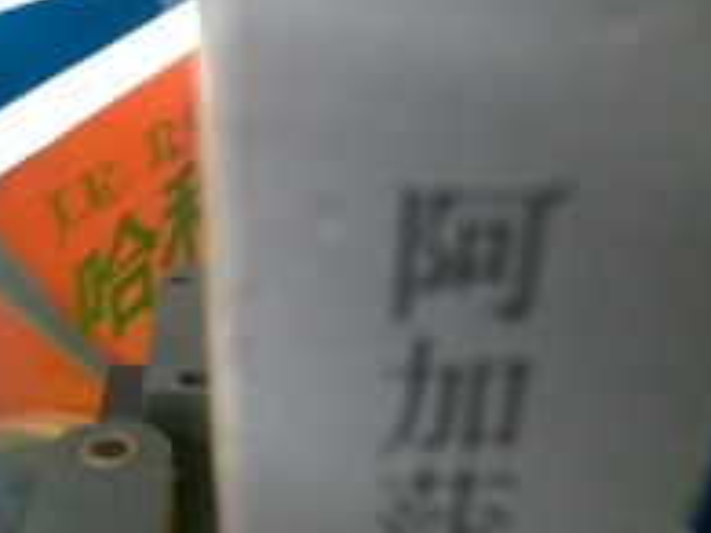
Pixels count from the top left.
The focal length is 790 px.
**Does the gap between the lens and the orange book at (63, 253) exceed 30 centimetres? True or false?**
False.

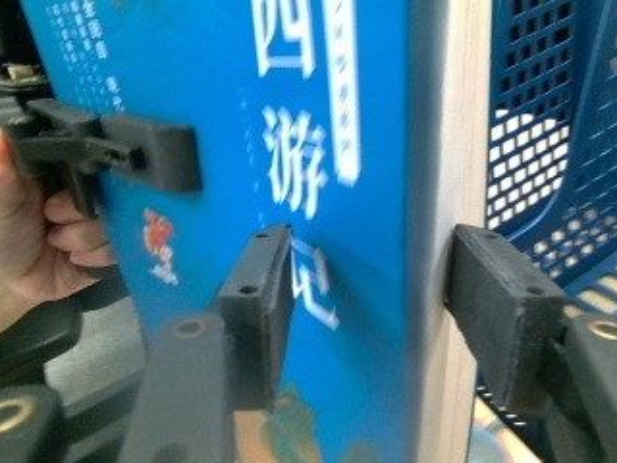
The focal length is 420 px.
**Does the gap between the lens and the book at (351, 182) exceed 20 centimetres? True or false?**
False.

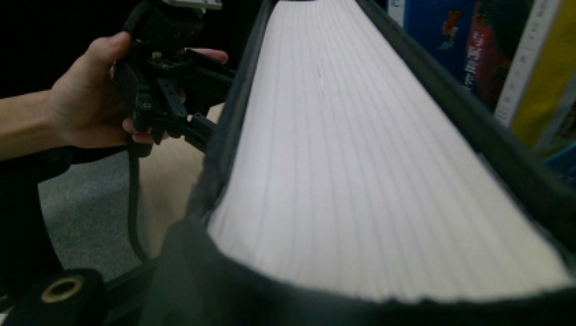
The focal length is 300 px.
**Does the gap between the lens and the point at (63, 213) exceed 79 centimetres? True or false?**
True.

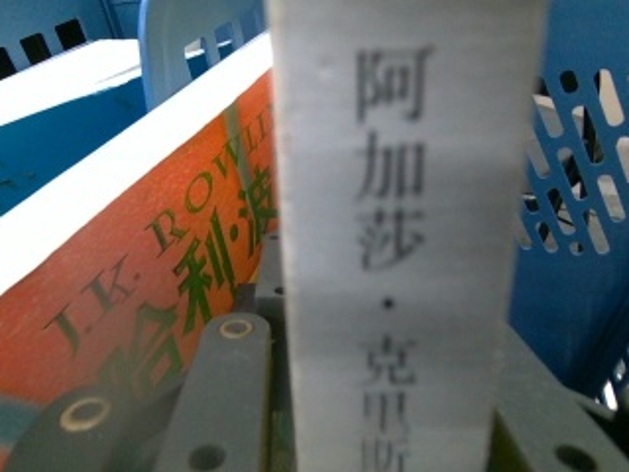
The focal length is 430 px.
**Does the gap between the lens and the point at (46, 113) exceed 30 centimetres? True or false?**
False.

